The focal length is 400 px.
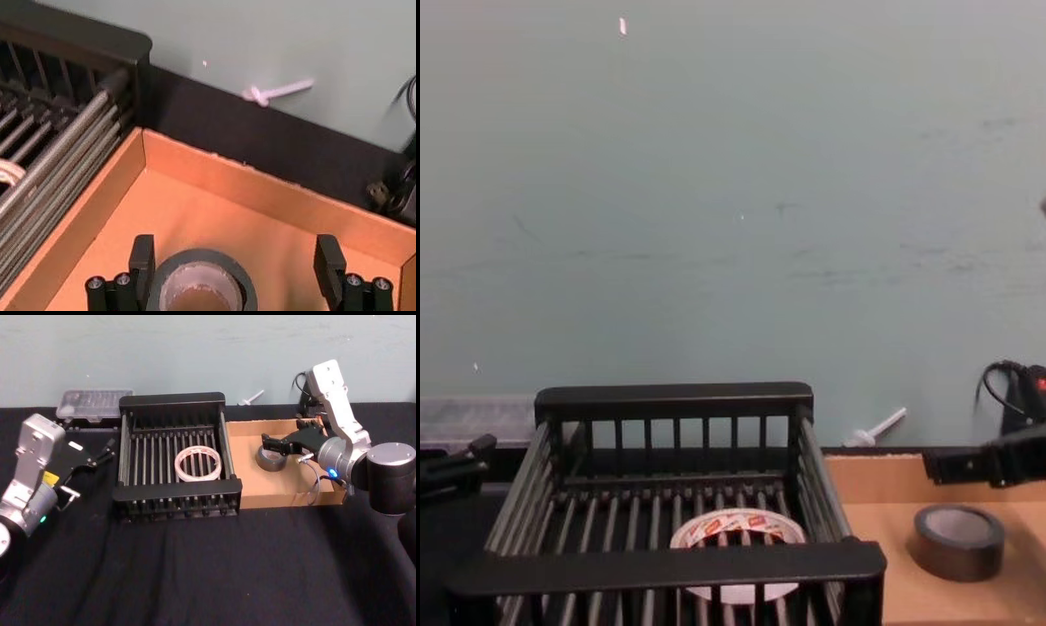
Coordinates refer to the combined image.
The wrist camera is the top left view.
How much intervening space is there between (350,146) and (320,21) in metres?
0.105

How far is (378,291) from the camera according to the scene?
0.500 feet

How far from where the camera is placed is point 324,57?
0.301 m

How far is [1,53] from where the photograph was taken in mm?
330

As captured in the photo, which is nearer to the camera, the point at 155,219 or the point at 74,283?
the point at 74,283

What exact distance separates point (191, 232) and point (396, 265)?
0.134 meters

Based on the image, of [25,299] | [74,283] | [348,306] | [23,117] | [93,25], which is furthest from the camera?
[23,117]

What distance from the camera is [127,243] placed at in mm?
262

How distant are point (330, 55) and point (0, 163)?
0.246 m

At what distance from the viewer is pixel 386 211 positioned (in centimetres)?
25.6

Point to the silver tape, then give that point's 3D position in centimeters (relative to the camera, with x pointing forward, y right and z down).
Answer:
(198,302), at (24.1, -0.5, 8.6)

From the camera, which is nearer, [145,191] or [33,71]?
[145,191]

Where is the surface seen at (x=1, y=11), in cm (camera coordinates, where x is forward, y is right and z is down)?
(27.4, -14.3, -10.0)

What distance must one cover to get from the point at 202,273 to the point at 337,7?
0.197 m

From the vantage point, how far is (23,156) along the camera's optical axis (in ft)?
0.949

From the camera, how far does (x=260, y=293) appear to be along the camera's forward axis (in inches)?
9.64

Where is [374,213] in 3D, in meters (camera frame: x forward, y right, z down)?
(0.272, 0.114, 0.039)

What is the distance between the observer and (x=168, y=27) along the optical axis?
35.3 centimetres
